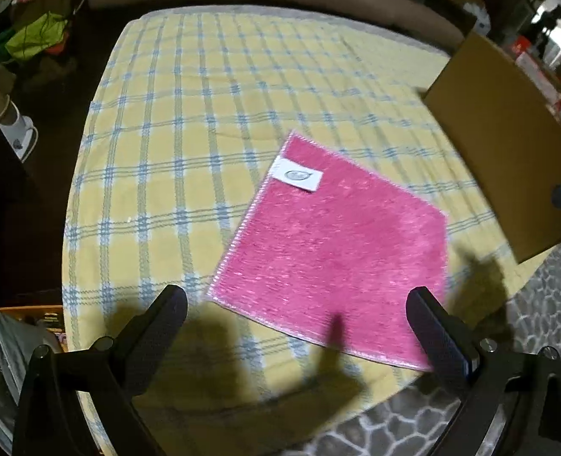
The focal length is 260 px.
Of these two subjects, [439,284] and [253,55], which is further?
[253,55]

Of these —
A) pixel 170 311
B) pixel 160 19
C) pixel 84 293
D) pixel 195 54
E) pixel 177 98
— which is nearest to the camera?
pixel 170 311

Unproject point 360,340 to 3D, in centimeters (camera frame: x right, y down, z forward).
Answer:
(5.3, 7.6, 16.0)

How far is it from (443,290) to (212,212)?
0.196m

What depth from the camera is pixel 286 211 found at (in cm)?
18.7

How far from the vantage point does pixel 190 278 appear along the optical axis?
0.511 ft

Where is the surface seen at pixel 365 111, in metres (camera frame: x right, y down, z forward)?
(0.094, -0.131, 0.263)

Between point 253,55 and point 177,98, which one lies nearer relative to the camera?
point 177,98

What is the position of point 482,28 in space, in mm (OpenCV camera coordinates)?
(1545, -1528, 1103)

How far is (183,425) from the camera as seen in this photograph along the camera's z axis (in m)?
0.116

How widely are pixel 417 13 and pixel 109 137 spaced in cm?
138.8

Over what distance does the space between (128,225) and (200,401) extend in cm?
12.2

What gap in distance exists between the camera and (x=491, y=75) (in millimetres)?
194

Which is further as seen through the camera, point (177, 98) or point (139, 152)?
point (177, 98)

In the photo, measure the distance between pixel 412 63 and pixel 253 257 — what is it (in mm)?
479

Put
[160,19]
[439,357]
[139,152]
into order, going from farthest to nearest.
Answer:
[160,19]
[139,152]
[439,357]

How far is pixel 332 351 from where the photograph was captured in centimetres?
15.4

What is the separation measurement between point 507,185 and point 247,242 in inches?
11.70

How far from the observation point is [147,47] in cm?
24.3

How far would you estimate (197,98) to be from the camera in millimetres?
219

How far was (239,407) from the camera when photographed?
0.128 m

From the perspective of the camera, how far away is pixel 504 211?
23.2 centimetres

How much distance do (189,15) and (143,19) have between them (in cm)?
7.9
